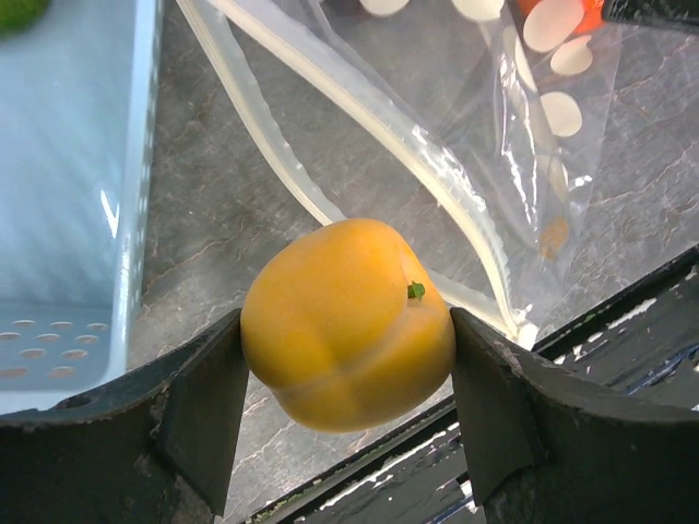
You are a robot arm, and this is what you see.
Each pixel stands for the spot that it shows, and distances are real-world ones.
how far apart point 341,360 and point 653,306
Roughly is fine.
32 cm

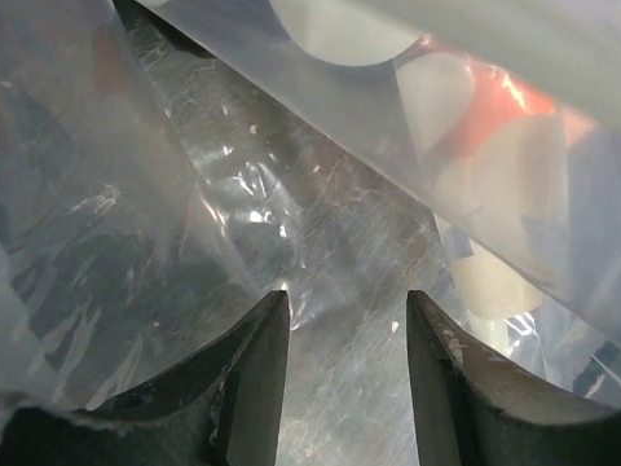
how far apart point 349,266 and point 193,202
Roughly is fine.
6 cm

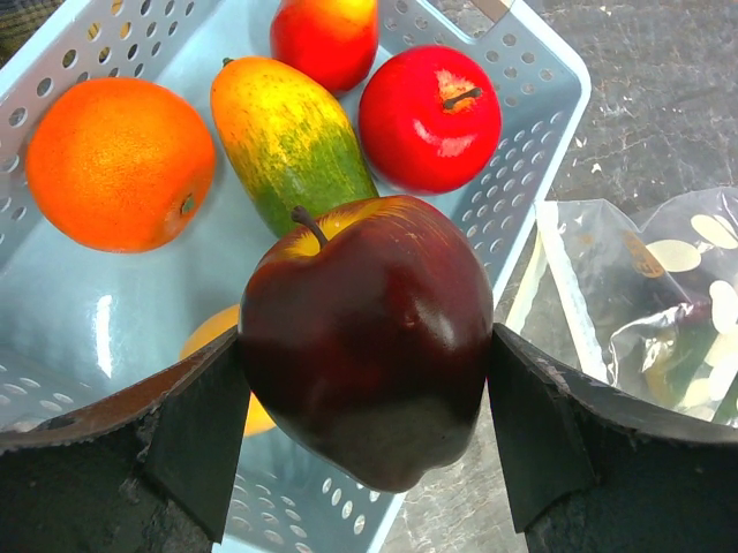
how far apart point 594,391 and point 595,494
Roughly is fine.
2 cm

